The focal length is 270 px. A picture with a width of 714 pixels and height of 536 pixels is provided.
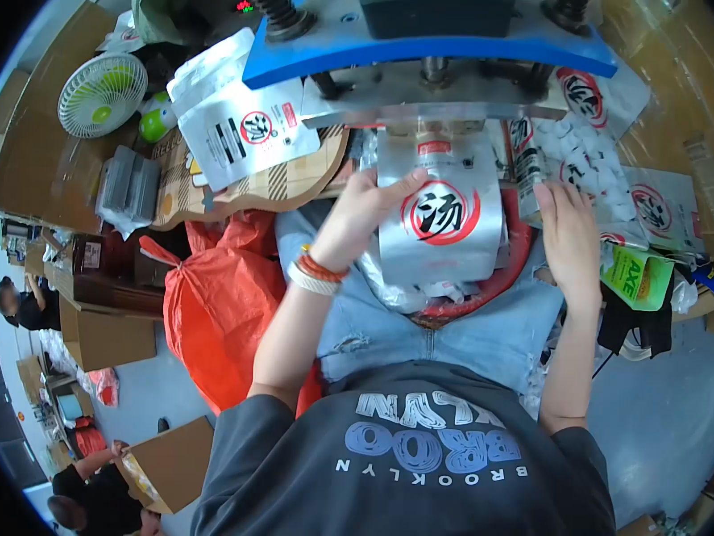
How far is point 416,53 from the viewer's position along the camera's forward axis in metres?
0.109

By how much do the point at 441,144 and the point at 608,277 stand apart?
1.187 ft

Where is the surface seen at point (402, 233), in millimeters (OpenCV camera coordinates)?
(46, -35, 275)

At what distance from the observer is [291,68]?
0.405 ft

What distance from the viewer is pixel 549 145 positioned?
26.2 centimetres

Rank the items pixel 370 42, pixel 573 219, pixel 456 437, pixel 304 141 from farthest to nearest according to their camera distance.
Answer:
pixel 304 141 → pixel 456 437 → pixel 573 219 → pixel 370 42

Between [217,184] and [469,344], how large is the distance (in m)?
0.503

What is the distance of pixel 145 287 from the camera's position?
1303mm

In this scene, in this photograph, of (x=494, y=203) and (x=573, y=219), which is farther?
(x=494, y=203)

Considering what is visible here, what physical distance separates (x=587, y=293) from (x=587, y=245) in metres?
0.046

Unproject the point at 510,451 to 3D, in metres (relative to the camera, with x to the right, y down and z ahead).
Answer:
(0.144, 0.181, 0.190)

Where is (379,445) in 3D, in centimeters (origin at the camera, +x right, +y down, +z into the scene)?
(1.8, 16.7, 21.7)

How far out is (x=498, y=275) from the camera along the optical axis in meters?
0.527

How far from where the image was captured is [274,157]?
0.376m

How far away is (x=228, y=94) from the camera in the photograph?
31.9cm

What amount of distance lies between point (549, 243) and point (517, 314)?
0.816 feet

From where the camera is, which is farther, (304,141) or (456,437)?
(304,141)

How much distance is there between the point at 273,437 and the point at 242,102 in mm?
438

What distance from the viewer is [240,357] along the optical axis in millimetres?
430

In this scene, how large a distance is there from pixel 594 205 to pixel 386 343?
0.393 meters

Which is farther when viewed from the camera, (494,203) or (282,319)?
(282,319)

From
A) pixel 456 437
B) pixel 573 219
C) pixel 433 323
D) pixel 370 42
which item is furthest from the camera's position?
pixel 433 323

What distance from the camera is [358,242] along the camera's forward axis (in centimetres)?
26.3
